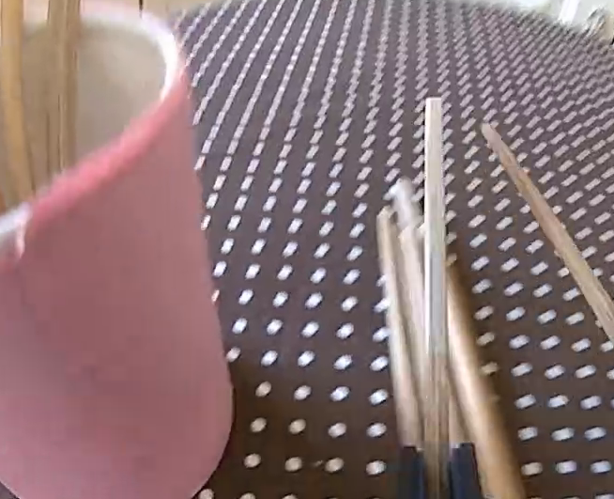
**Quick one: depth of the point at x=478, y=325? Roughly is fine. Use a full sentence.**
Seen from the camera, the point at x=478, y=325 lies at a depth of 7 in.

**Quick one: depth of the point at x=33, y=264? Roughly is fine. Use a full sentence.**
Seen from the camera, the point at x=33, y=264 lies at a depth of 3 in.

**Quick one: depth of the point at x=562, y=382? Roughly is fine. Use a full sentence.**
Seen from the camera, the point at x=562, y=382 lies at a depth of 7 in.

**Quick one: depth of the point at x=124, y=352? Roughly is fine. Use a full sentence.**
Seen from the camera, the point at x=124, y=352 lies at a depth of 4 in.

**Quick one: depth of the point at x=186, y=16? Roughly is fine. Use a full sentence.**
Seen from the camera, the point at x=186, y=16 lies at a depth of 14 in.

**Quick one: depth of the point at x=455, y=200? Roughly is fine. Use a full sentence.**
Seen from the camera, the point at x=455, y=200 lies at a depth of 9 in.

